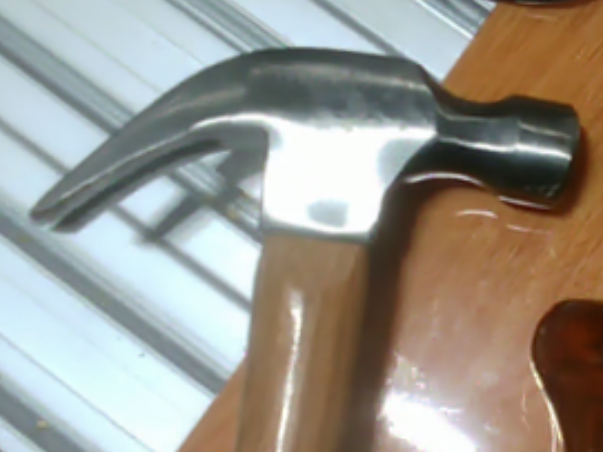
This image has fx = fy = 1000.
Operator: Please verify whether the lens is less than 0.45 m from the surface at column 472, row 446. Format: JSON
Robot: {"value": true}
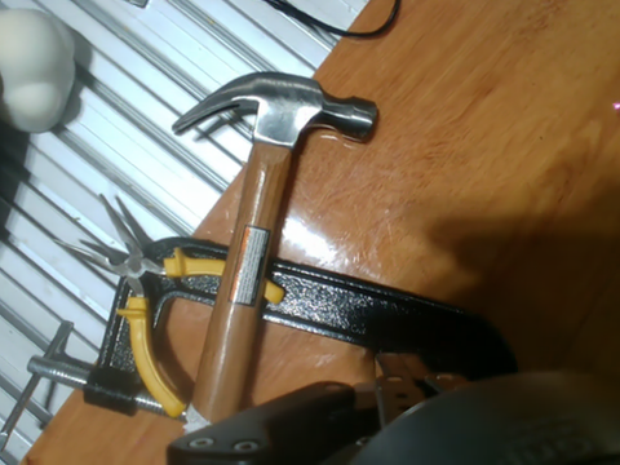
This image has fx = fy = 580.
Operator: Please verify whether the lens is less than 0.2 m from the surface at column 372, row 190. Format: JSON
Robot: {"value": false}
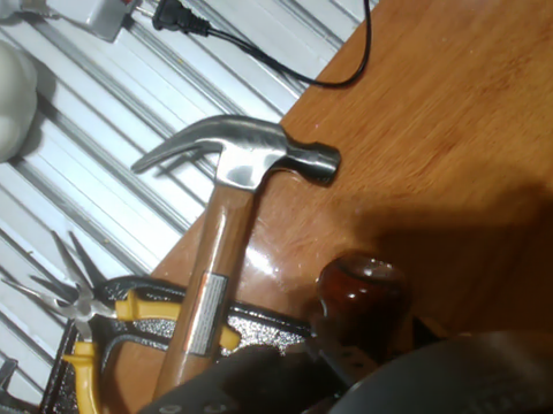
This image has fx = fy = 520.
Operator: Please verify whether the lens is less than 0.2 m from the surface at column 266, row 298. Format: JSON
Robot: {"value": false}
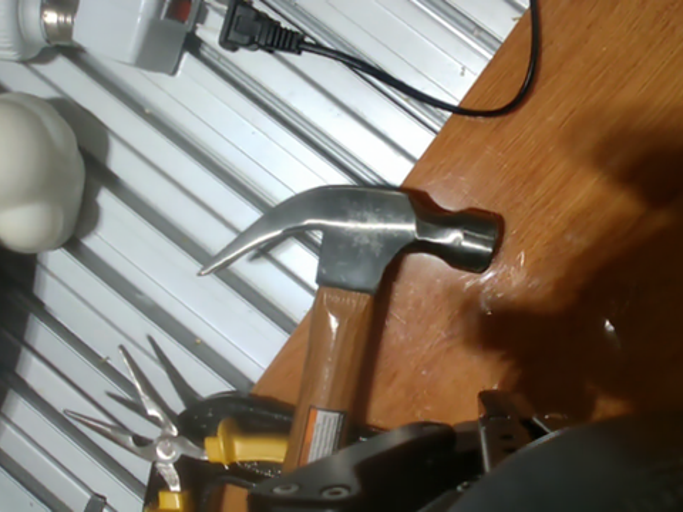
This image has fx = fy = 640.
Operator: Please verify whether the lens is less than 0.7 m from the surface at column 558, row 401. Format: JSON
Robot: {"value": true}
